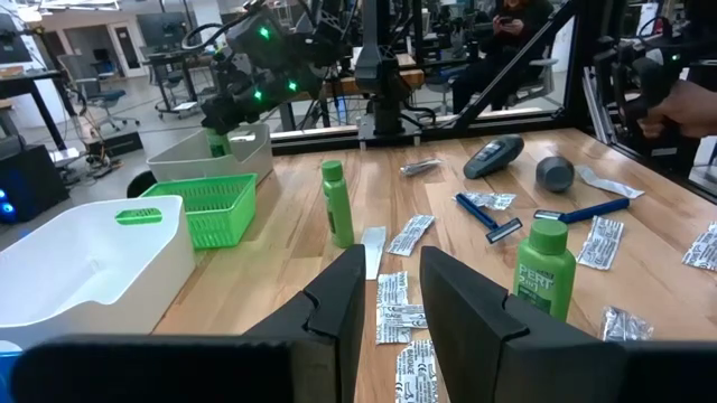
[request] Length of the straight line joining the point at (x=523, y=214) and the point at (x=124, y=105)? In centimetres, please.
[reply] 461.0
[request] What is the distance between the camera and the point at (x=523, y=214)? In centimetres, please.
[reply] 44.0
[request] The point at (x=329, y=57) vs the point at (x=233, y=320): is the first one farther from the camera? Yes or no?
[reply] Yes
